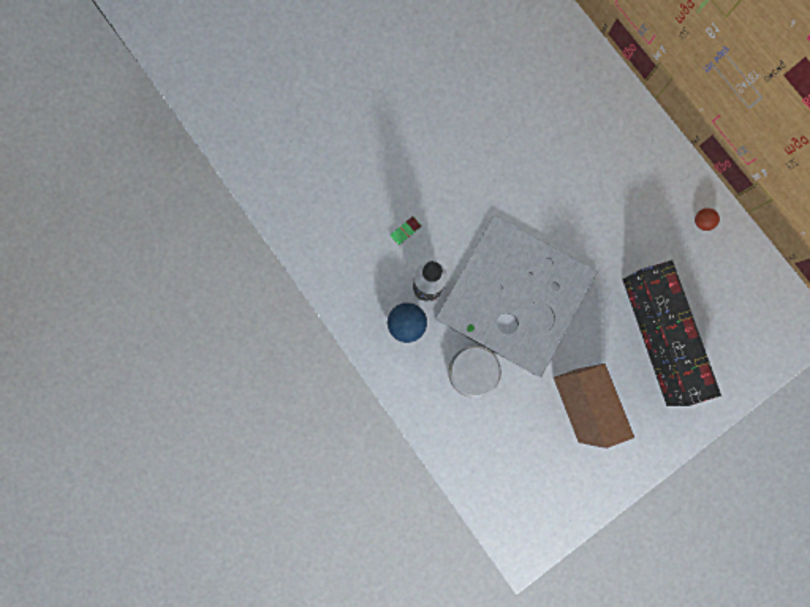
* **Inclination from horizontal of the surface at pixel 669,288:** 0°
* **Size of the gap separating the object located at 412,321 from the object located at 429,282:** 0.015 m
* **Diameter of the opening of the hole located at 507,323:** 0.036 m
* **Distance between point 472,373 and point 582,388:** 0.190 m
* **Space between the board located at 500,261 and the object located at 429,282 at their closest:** 0.013 m
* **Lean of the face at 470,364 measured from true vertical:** 90°
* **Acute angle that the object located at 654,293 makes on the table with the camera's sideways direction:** 73°
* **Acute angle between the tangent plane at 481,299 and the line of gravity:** 90°
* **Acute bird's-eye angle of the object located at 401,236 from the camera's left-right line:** 41°
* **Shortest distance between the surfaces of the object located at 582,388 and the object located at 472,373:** 0.092 m
